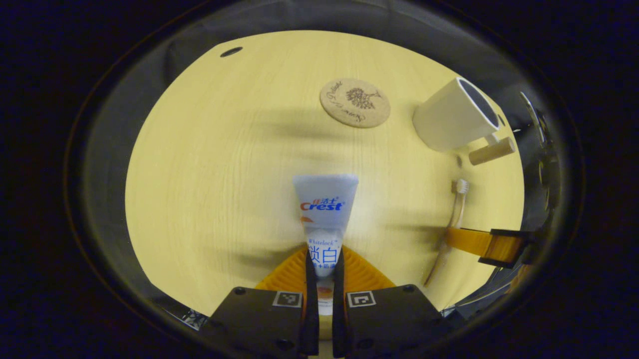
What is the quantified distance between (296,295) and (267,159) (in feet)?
0.495

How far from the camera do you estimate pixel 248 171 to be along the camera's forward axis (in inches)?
6.51

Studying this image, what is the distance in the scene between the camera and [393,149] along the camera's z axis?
183 millimetres

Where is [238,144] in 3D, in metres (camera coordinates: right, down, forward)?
(-0.097, -0.050, 0.169)

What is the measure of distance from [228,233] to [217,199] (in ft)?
0.153

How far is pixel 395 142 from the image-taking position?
0.604 ft

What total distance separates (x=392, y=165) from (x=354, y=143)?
5.6 cm

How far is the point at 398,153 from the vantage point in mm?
182

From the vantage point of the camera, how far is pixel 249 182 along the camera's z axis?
0.164 metres

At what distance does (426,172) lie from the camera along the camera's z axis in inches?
7.18

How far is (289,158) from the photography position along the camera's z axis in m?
0.171

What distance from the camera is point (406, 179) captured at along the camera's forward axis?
0.585 ft

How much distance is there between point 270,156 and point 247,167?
3.1cm

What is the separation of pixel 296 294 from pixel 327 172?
13.8cm

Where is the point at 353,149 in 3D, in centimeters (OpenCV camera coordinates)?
(4.0, -4.1, 17.8)

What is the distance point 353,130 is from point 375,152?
4.1cm

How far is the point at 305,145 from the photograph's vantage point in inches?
6.85

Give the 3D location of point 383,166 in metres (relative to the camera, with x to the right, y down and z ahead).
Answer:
(0.076, -0.020, 0.178)
